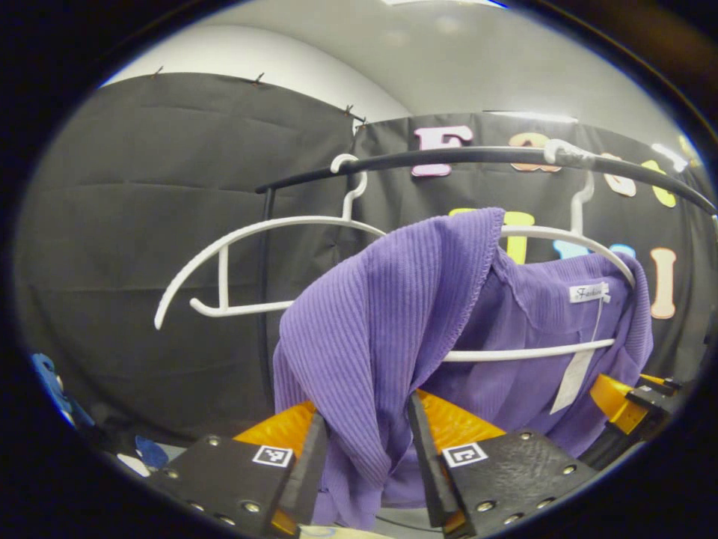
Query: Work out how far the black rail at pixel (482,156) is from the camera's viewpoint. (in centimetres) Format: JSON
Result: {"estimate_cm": 18.8}
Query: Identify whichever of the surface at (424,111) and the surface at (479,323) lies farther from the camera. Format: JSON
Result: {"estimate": "surface at (424,111)"}
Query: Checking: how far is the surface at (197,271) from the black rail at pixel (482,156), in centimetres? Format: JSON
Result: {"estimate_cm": 88.1}
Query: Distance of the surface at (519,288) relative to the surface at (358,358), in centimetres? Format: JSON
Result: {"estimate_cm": 11.5}
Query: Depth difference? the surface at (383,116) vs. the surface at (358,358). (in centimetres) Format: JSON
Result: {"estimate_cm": 203.1}
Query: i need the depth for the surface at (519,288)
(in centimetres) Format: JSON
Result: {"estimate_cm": 13.1}
